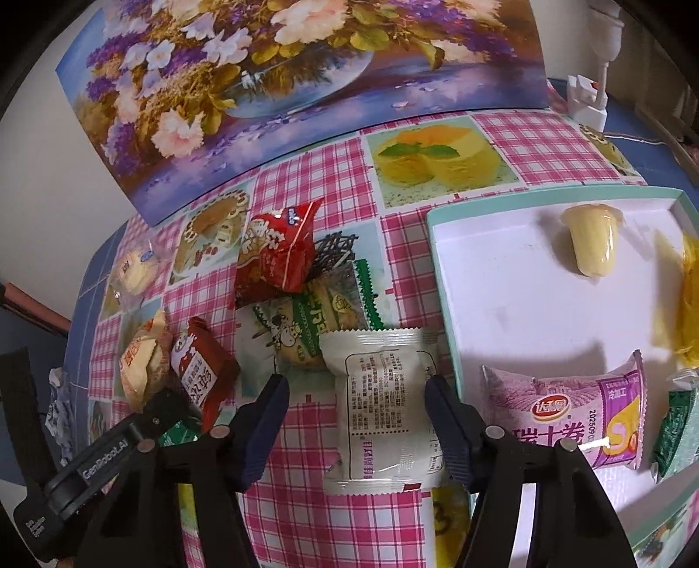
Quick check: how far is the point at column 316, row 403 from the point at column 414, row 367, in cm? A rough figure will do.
about 7 centimetres

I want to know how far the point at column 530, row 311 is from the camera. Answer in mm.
about 133 millimetres

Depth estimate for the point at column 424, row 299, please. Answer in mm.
about 160 millimetres

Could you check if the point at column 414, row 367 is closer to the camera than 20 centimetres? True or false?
true

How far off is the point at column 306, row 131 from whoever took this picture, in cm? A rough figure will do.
about 25 centimetres

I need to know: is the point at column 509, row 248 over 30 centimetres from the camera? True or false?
false

